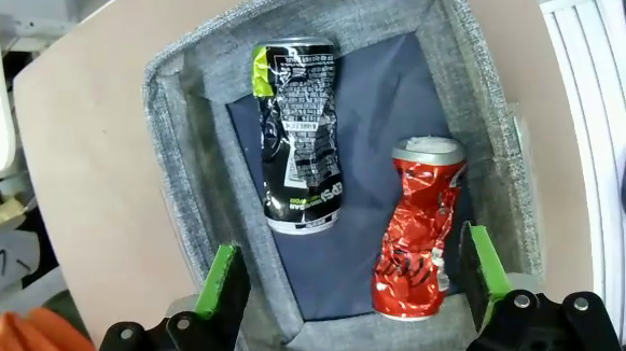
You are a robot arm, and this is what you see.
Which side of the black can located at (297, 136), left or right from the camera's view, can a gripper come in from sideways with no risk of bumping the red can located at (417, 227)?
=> Left
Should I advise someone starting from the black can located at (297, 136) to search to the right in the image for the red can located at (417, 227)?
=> Yes
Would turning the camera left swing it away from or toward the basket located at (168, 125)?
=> Toward
